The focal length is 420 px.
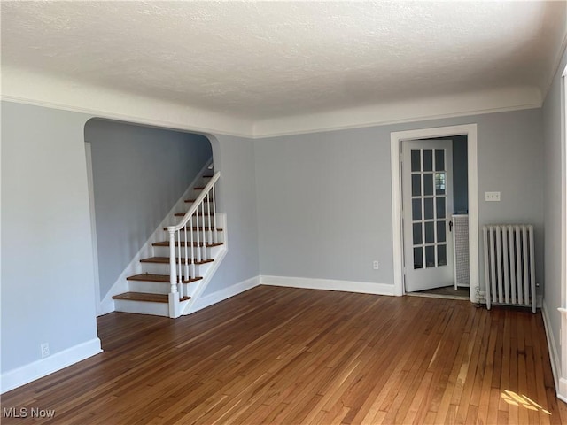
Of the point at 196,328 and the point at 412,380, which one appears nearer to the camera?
the point at 412,380

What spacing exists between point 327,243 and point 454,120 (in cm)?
219

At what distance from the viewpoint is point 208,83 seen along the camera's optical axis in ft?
12.3

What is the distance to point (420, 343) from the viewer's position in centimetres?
370

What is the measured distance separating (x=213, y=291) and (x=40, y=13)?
3640 millimetres

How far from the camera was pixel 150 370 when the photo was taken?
3342 millimetres

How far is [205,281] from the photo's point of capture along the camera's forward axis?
5.07 meters

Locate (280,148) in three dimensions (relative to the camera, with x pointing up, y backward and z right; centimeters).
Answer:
(90, -590, -4)

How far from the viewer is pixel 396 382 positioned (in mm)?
2994

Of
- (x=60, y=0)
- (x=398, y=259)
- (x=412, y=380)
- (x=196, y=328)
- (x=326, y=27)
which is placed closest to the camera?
(x=60, y=0)

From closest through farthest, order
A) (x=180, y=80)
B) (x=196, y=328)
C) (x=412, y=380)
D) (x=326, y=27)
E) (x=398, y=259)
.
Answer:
(x=326, y=27) → (x=412, y=380) → (x=180, y=80) → (x=196, y=328) → (x=398, y=259)

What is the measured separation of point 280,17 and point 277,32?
0.73 feet

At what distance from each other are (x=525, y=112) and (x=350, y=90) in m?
1.95

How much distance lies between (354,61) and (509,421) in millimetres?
2624

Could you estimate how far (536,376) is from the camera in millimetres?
2955

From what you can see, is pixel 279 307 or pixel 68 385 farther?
pixel 279 307

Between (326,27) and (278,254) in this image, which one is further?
(278,254)

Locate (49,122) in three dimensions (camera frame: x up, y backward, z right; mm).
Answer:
(724, -3385, -1887)

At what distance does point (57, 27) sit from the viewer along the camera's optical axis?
239 centimetres

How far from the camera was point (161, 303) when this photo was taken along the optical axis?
475 cm

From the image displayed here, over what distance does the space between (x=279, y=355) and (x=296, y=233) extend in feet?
8.30

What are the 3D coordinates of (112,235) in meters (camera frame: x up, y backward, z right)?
(-0.29, -5.16, -2.09)

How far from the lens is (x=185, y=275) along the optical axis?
4902mm
